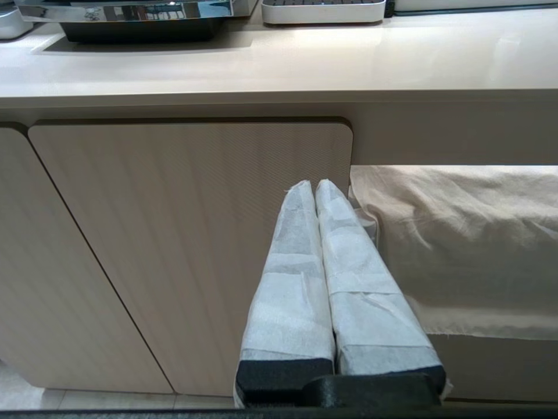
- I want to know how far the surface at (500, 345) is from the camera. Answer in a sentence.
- The distance between the camera and the surface at (500, 345) comes out to 777 mm.
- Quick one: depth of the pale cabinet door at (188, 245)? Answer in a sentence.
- The pale cabinet door at (188, 245) lies at roughly 606 mm from the camera.
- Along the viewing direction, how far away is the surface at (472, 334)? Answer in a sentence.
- The surface at (472, 334) sits 750 mm from the camera.
